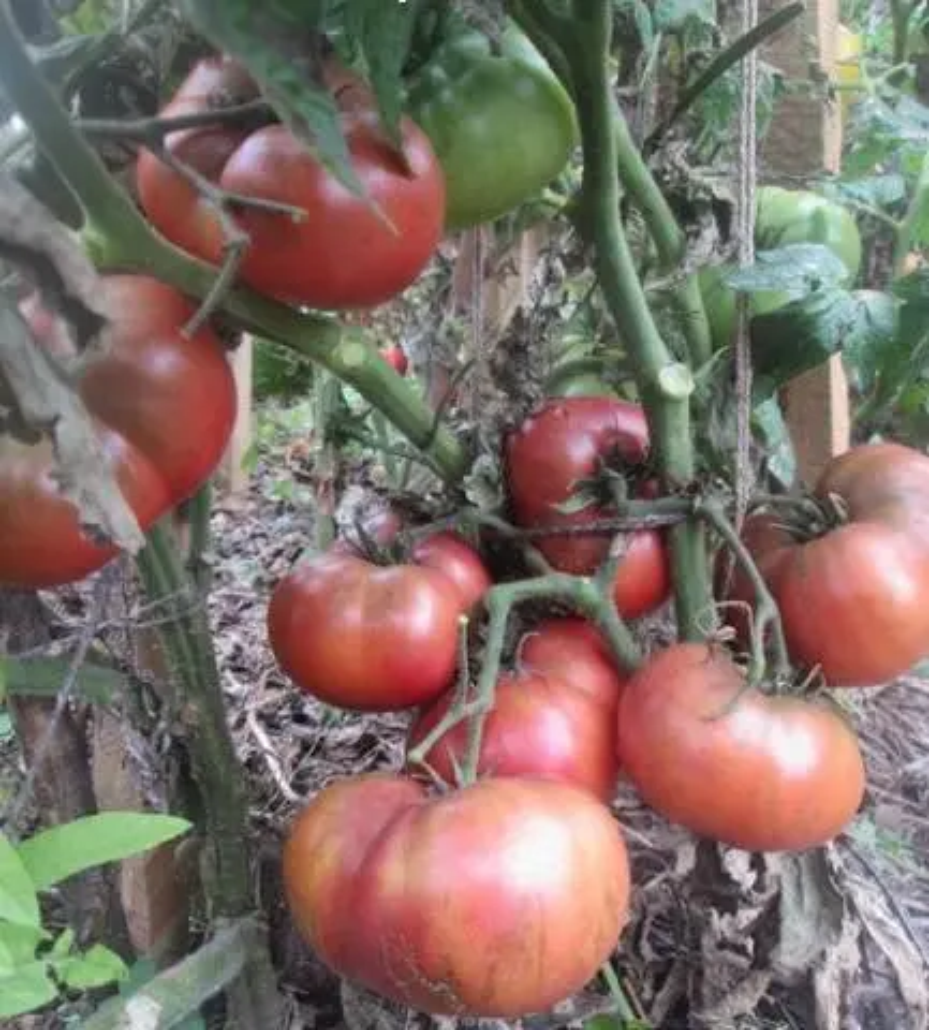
Give me the longest visible dimension of the ripe red tomato near x=460, y=889. Use m.
0.107
Any idea how wide the green unripe tomato near x=492, y=125 is in m?
0.062
How far is the green leaf near x=95, y=844 to the green tomato stem near x=496, y=636 in m?
0.156
